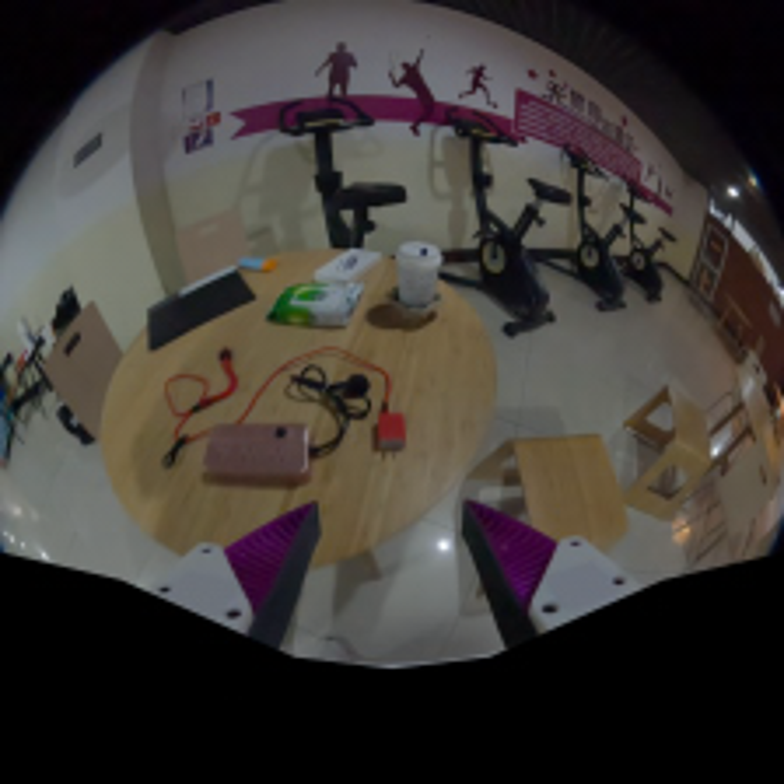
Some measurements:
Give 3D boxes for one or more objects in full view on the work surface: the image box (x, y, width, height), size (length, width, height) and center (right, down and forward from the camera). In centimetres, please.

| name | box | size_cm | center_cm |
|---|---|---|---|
| pink power bank | [203, 424, 109, 62] | [16.7, 8.5, 3.5] | [-19.1, 9.2, 40.0] |
| red charger | [378, 410, 28, 42] | [5.1, 4.0, 2.5] | [0.0, 5.8, 44.5] |

